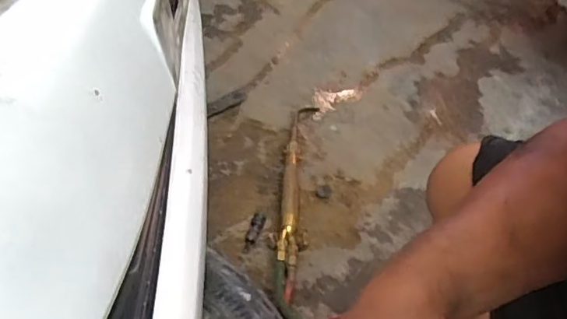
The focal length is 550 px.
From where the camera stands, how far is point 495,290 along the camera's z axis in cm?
35.9

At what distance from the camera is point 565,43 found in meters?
1.41

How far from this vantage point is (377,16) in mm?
1595

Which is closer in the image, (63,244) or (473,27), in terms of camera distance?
(63,244)

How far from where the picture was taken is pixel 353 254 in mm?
893

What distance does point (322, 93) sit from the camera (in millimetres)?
1144

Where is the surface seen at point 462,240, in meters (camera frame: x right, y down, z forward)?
(0.116, 0.053, 0.359)

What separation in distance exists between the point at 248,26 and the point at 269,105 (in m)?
0.27

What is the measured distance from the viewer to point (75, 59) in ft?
1.24

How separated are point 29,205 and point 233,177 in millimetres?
694

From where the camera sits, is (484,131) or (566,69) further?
(566,69)

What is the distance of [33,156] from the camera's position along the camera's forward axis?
304mm

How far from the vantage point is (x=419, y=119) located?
113.2cm

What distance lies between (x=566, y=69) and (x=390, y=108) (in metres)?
0.52

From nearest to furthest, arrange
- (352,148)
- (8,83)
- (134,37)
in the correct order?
(8,83)
(134,37)
(352,148)

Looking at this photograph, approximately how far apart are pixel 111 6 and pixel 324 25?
105.3 centimetres

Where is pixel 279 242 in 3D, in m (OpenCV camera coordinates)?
(-0.005, 0.128, 0.857)

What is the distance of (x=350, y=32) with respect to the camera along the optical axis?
1.53m

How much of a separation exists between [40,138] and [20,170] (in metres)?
0.03

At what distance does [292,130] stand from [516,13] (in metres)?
0.77

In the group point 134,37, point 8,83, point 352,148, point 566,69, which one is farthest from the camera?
point 566,69

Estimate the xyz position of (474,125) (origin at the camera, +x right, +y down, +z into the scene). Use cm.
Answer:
(40.1, -7.1, 116.1)
